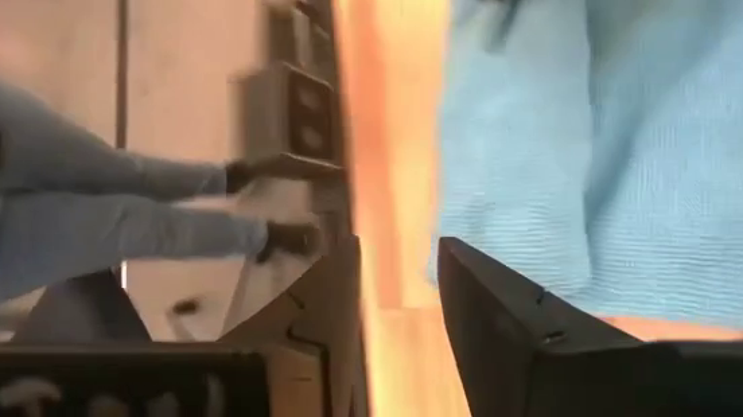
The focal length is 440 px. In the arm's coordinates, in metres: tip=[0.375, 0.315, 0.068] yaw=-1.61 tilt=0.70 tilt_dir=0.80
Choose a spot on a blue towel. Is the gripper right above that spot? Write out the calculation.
Blue towel: at (614, 109)
Going straight down, the gripper lands at: (475, 239)
Offset right in the picture ≈ 0.046 m
Offset up in the picture ≈ 0.046 m
Picture right, in the arm's axes = (cos(yaw), sin(yaw)) = (cos(-1.61), sin(-1.61)) = (-0.039, -0.999)
Picture up, in the arm's axes = (-sin(yaw), cos(yaw)) = (0.999, -0.039)
Move = offset right × picture right + offset up × picture up = 0.046 × (-0.039, -0.999) + 0.046 × (0.999, -0.039) = (0.044, -0.048) m
New position = tip + move = (0.375, 0.315) + (0.044, -0.048) = (0.419, 0.267) m
Length of the move = √(0.044² + (-0.048)²) = 0.065 m
Lined up (within 0.02 m)? 0.065 ≥ 0.02, so no
